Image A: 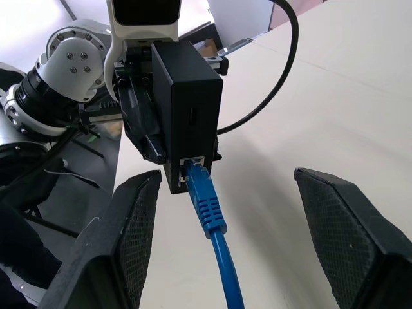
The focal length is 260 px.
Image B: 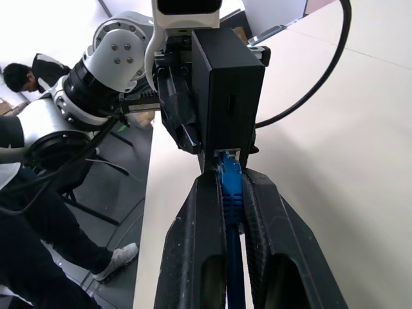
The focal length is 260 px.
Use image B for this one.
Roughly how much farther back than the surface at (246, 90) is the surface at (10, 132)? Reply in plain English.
It's 0.157 meters deeper.
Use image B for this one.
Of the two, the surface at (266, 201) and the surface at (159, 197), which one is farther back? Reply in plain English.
Looks like the surface at (159, 197).
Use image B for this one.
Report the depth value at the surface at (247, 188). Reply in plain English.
Close to 0.077 meters.
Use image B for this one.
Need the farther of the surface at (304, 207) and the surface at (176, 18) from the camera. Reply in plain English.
The surface at (304, 207) is the farther one.
